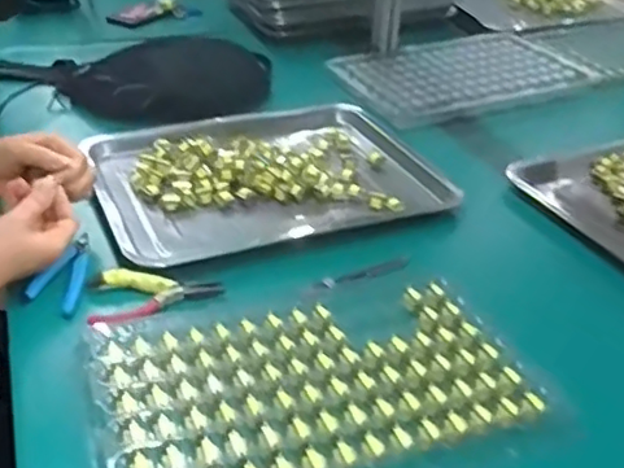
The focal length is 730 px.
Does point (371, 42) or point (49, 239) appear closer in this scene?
point (49, 239)

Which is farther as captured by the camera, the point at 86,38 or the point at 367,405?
the point at 86,38

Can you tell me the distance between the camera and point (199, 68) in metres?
1.05

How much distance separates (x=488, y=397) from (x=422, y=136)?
1.543 ft

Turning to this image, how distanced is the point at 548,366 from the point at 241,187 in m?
0.37

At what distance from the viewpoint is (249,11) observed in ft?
3.74

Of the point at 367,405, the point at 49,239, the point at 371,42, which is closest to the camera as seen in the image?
the point at 367,405

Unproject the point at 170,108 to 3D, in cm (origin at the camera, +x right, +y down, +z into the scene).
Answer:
(-19.9, -17.7, 101.5)

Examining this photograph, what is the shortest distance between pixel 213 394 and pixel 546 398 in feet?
0.82

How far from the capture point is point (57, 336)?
59.1 cm

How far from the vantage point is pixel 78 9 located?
4.180 feet

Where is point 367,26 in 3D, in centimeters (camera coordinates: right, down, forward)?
(9.1, -34.2, 121.2)

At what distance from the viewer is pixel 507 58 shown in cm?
111.5

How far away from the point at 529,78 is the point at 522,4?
37.1cm

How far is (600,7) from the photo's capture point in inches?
52.97

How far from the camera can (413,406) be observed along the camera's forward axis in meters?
0.55

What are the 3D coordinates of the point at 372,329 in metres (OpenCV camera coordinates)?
(0.051, 0.081, 0.617)

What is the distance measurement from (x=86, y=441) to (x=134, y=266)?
203mm

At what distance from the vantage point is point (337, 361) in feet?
1.91

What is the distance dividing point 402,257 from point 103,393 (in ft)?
1.06

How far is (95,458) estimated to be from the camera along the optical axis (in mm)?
483

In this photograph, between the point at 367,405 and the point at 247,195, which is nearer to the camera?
the point at 367,405

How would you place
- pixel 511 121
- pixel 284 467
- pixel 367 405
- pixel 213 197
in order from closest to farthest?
1. pixel 284 467
2. pixel 367 405
3. pixel 213 197
4. pixel 511 121
